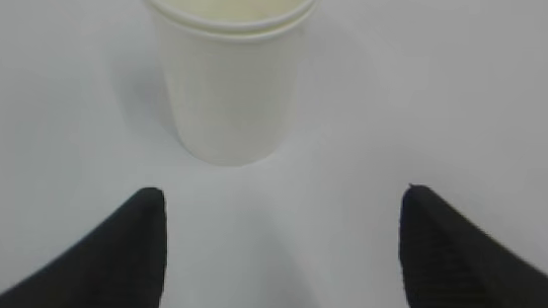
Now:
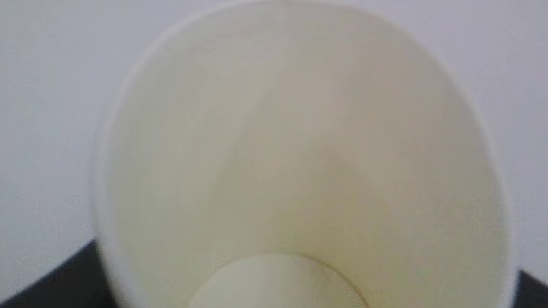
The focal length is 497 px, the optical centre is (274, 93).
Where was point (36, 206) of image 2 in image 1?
[97, 45]
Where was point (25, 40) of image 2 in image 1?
out of view
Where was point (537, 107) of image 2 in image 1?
[484, 9]
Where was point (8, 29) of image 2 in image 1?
out of view
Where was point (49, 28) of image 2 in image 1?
out of view
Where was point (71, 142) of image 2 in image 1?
[120, 8]
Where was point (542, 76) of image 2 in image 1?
out of view
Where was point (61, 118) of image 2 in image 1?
out of view
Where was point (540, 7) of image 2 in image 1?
out of view
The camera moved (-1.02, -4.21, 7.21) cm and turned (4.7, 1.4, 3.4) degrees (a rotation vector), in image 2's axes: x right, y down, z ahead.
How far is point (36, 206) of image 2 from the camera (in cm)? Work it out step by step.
In image 1: (97, 45)
Lens distortion: small
With the camera's turn undone = (97, 45) rotated by (-4.7, -1.4, -3.4) degrees = (83, 97)
Parallax in y = 97 - 206 = -109 px
Pixels from centre = 97 - 93 = 4 px
Depth = (focal length * move down - pixels from centre * move ahead) / parallax = (497 * (-4.21) - 4 * 7.21) / (-109) = (-2092.37 - 28.84) / (-109) = -2121.21 / (-109) = 19.5 cm
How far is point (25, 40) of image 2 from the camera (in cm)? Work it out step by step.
In image 1: out of view, so can't triangulate
Estimated depth: about 28.1 cm
